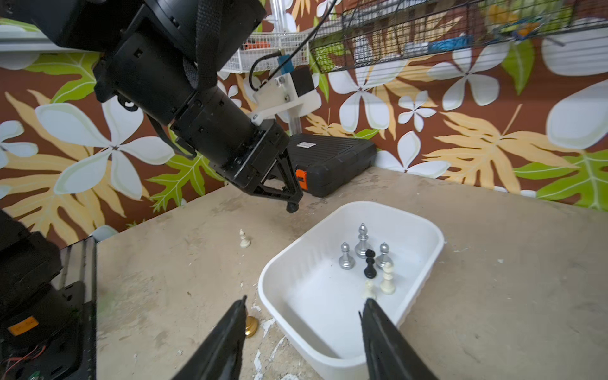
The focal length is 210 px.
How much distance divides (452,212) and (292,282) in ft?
1.138

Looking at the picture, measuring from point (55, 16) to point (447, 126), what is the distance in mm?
658

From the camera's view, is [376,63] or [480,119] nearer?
[480,119]

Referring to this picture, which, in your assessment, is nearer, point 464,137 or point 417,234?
point 417,234

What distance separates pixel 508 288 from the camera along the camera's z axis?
0.281 metres

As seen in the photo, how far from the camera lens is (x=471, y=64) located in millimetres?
461

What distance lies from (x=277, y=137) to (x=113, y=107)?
578 millimetres

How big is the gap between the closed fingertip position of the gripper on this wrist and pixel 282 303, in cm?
23.3

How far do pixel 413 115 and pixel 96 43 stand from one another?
2.076 ft

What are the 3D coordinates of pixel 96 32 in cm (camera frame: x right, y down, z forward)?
(-13.9, -9.9, 14.3)

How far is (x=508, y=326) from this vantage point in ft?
0.800

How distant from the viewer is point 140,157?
593 mm

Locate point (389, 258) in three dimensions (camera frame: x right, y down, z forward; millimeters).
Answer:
(140, 104, 342)

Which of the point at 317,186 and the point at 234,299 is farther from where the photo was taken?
the point at 317,186

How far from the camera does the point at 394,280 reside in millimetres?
314

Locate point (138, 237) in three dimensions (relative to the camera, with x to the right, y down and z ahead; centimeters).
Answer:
(-40.5, 11.2, 52.8)

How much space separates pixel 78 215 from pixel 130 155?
18.1cm

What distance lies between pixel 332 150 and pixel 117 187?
598 mm

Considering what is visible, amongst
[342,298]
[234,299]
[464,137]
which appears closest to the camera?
[342,298]

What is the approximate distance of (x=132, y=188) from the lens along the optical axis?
597 mm

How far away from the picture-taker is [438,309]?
271mm

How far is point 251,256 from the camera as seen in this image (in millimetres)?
407

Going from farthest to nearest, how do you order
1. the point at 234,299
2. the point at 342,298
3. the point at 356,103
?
the point at 356,103
the point at 234,299
the point at 342,298

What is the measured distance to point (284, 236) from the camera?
0.446 m

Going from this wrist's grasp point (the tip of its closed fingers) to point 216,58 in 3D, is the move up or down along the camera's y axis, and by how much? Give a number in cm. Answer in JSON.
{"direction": "up", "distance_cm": 13.4}

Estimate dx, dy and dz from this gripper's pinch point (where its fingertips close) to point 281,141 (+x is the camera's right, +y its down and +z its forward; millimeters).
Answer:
(-20, -93, 109)

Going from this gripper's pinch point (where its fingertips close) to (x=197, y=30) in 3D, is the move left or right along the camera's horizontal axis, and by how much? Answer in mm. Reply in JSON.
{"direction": "left", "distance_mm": 65}
